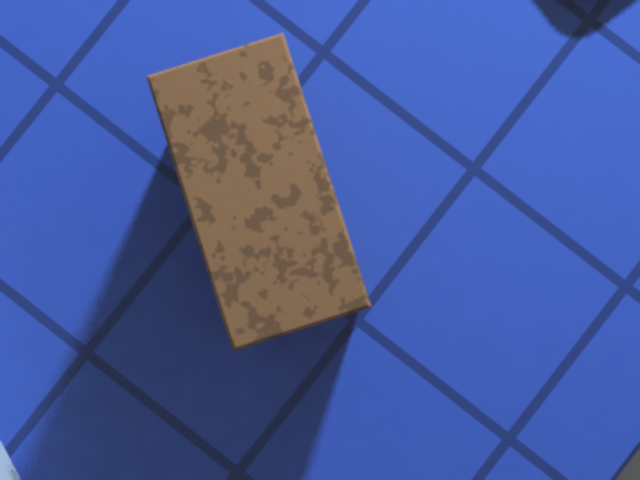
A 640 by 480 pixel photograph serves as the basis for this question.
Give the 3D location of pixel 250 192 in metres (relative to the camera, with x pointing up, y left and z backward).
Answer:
(0.011, 0.016, -0.231)

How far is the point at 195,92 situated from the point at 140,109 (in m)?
0.062

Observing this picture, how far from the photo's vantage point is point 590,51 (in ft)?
0.952

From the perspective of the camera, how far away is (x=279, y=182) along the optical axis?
0.759ft

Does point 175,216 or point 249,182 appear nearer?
point 249,182

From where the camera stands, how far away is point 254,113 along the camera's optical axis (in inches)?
9.13

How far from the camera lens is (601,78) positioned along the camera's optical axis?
290mm

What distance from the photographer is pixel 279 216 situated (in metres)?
0.231

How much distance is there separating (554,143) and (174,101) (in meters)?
0.119

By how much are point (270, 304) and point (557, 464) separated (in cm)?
11.0

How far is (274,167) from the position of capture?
0.759ft

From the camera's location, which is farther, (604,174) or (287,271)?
(604,174)

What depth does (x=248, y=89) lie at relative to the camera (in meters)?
0.232

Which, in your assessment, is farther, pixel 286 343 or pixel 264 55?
pixel 286 343

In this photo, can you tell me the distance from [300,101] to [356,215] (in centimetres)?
6.4

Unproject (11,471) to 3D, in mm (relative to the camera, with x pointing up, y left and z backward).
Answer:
(-67, 89, -281)

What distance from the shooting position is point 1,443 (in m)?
0.285

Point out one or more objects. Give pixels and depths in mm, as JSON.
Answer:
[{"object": "box", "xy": [258, 192], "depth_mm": 231}]
